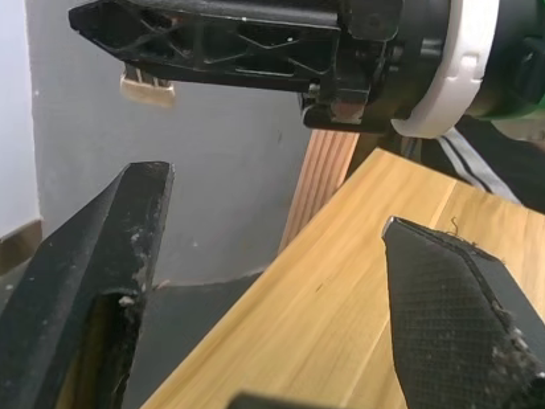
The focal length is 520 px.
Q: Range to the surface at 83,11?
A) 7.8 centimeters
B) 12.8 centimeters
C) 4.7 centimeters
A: B)
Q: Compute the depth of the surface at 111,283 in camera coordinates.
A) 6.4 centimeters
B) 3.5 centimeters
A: A)
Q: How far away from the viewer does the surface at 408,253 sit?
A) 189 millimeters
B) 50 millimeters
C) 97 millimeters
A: C)
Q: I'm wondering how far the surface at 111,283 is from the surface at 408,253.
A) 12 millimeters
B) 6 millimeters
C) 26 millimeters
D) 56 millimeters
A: D)
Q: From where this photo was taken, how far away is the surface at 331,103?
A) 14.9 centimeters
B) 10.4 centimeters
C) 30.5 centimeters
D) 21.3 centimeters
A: A)
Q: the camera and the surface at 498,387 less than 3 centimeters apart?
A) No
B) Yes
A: A)
